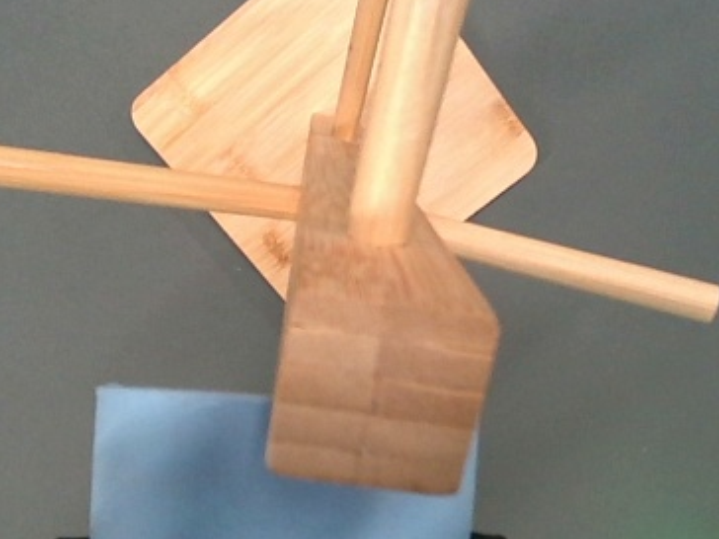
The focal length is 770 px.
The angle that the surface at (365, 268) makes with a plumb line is 2°.
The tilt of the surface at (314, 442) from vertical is 88°.
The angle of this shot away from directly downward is 15°.
